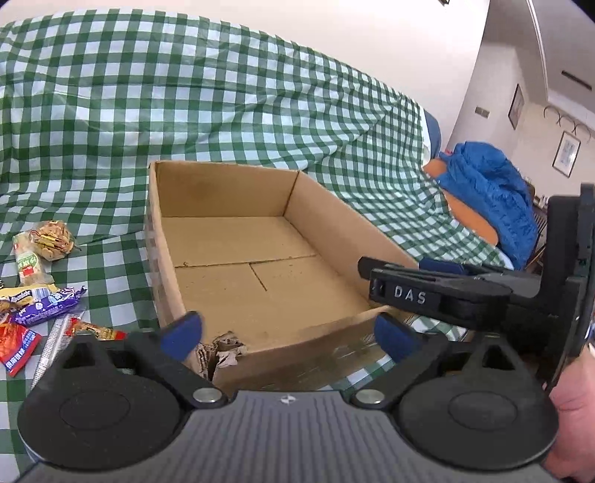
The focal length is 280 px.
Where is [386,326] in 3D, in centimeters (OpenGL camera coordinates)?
(4.4, -3.6, -11.8)

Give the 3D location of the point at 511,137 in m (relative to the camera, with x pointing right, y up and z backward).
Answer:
(3.064, 1.541, -2.694)

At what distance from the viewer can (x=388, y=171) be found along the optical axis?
1071 mm

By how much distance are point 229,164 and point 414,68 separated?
1298 mm

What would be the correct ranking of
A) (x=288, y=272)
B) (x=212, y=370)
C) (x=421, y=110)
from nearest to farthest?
(x=212, y=370), (x=288, y=272), (x=421, y=110)

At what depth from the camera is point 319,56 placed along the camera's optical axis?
742 mm

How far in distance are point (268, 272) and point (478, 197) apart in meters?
1.040

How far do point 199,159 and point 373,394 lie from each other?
65.9cm

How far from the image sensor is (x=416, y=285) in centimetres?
14.7

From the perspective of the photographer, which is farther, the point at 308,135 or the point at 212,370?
the point at 308,135

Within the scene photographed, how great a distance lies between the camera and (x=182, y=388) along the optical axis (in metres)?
0.061

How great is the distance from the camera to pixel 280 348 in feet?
0.578

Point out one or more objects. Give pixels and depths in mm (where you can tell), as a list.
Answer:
- green-labelled pack (29, 264)
- cardboard box (297, 353): 194 mm
- red packet (16, 347)
- blue jacket (488, 185): 949 mm
- purple-wrapped bar (47, 308)

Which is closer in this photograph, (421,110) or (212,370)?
(212,370)

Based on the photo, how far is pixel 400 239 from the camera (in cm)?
72.1

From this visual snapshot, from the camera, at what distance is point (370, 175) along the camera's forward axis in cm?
99.3

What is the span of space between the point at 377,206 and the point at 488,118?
261.8 centimetres

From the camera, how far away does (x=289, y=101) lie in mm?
728
